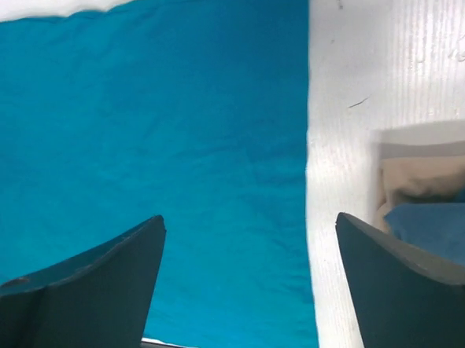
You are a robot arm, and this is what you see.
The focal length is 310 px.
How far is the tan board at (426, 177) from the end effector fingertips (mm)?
About 130 mm straight-line.
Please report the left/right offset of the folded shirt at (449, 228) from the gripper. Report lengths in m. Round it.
It's 0.12 m to the right.
